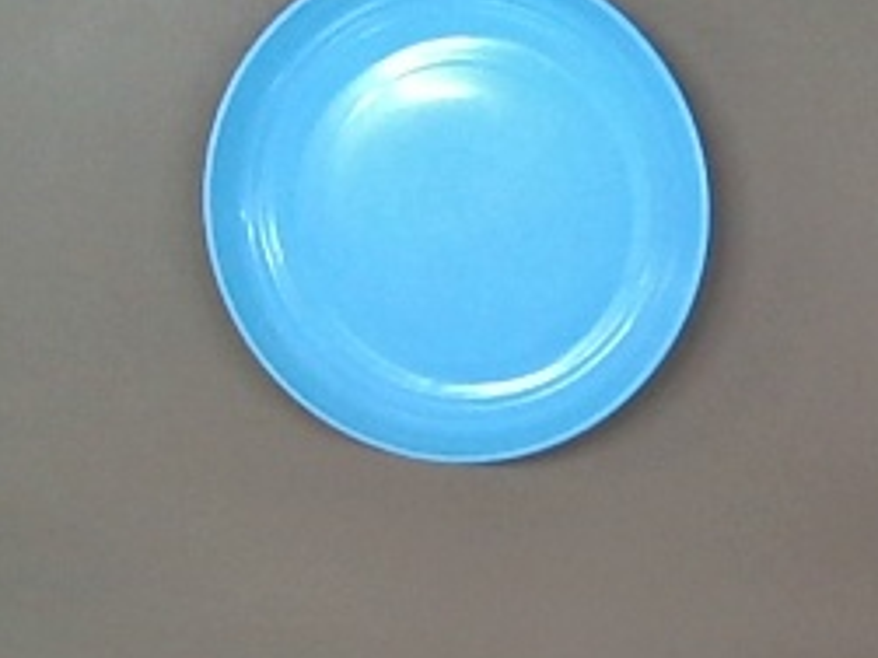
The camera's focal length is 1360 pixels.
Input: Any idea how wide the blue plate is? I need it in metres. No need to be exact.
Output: Around 0.20m across.
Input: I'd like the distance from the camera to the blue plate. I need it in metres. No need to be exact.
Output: The depth is 0.54m.
